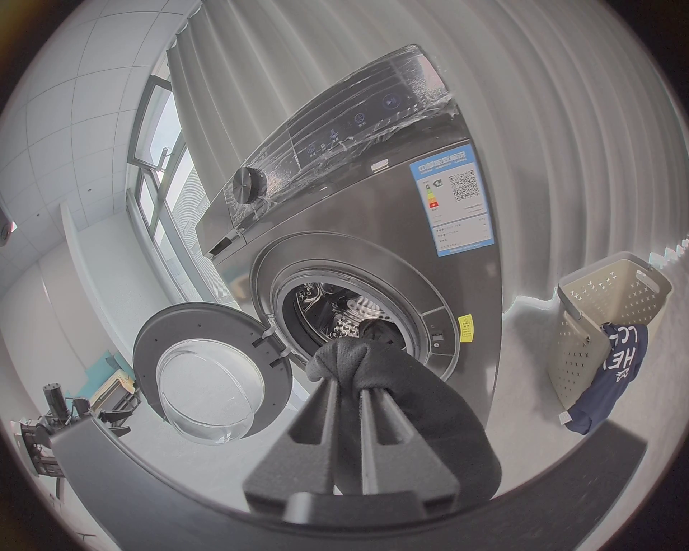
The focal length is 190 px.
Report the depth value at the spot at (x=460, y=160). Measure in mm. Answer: Approximately 149 mm.
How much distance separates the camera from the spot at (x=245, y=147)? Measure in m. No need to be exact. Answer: Approximately 0.78 m.
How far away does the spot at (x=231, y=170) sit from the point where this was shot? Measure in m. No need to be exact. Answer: Approximately 0.88 m.
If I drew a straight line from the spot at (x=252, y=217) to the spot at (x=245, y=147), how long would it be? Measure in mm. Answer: Approximately 827 mm.
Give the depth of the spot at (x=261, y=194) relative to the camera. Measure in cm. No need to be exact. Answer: Approximately 25 cm.
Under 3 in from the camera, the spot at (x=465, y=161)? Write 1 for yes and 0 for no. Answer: 0
